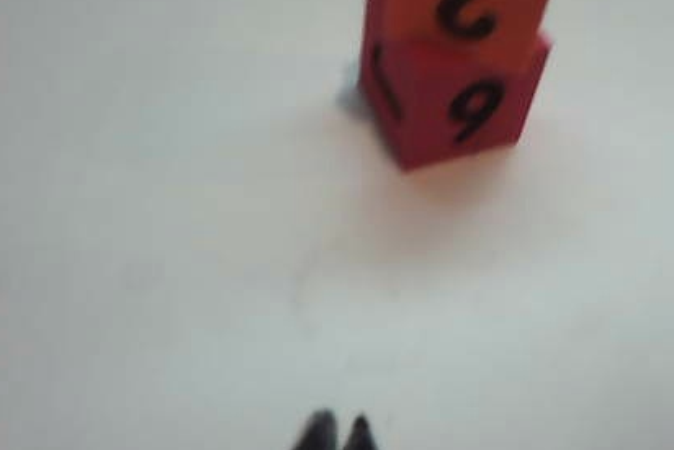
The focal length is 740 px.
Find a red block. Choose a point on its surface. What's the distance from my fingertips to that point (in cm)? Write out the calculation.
Where the fingertips would meet: pixel (342, 445), depth ~ 9.5 cm
Red block: pixel (442, 105), depth ~ 25.9 cm
Ahead = object depth - fingertip depth = 25.9 - 9.5 = 16.4 cm
Right of the fingertips ~ 1.9 cm
Down from the fingertips ~ -5.3 cm
Distance = sqrt(ahead**2 + right**2 + down**2) = sqrt(16.4**2 + 1.9**2 + (-5.3)**2) = 17.3 cm
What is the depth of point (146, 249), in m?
0.247
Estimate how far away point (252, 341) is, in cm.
23.1
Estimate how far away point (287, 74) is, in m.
0.305
